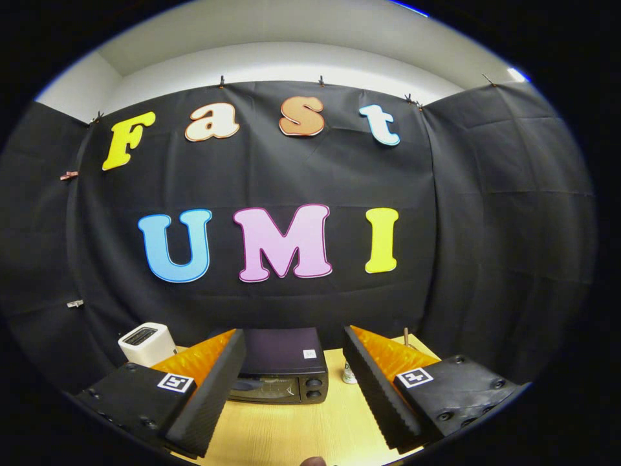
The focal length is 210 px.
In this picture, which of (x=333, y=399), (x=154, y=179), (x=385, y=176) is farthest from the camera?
(x=385, y=176)

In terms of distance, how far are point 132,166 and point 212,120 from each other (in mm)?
463

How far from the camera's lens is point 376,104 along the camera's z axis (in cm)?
95.5

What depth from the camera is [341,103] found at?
2.990 ft

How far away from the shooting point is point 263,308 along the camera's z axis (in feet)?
2.698

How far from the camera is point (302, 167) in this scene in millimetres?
861

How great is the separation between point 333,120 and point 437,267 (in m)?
1.007

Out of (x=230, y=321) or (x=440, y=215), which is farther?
(x=440, y=215)

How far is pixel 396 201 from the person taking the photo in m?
0.956

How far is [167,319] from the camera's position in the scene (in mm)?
727

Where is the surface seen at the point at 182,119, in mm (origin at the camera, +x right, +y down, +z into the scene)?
(-602, -648, 748)

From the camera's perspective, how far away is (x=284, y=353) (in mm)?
441

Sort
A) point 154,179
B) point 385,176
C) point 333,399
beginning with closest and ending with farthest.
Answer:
point 333,399
point 154,179
point 385,176

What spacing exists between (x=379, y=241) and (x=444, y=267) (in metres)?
0.431

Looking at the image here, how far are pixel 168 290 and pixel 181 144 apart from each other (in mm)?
752

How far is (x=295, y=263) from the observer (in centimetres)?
85.3

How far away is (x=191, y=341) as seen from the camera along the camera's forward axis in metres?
0.746

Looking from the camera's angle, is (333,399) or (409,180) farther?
(409,180)

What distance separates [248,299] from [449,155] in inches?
53.17

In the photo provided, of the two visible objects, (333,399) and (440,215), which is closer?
(333,399)

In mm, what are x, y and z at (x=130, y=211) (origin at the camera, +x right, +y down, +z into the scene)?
(-811, -126, 701)

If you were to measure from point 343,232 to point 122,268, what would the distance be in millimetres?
1042

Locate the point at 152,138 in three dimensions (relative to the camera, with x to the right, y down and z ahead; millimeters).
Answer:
(-749, -547, 717)
